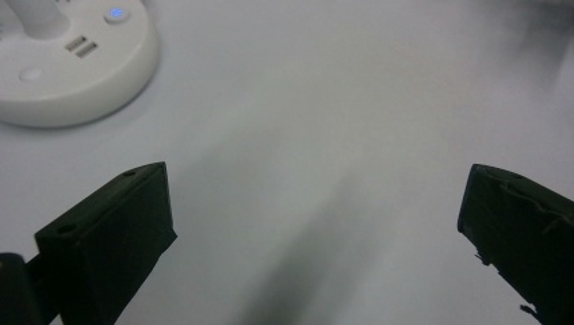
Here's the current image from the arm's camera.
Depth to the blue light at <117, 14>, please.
about 191 millimeters
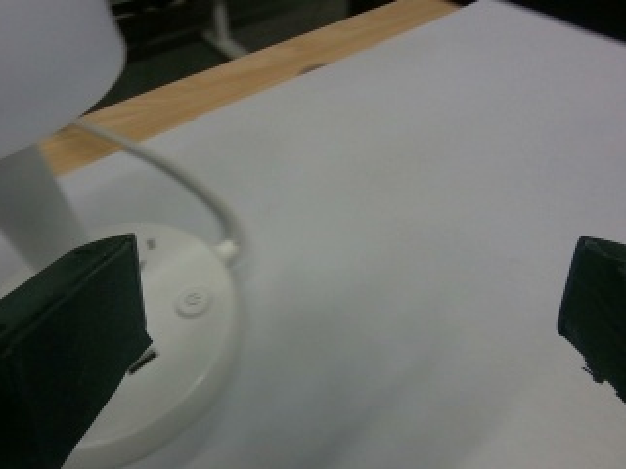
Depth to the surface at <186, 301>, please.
about 195 millimeters
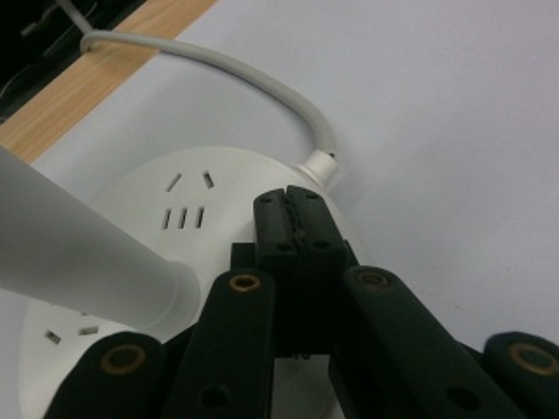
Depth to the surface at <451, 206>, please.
about 134 millimeters
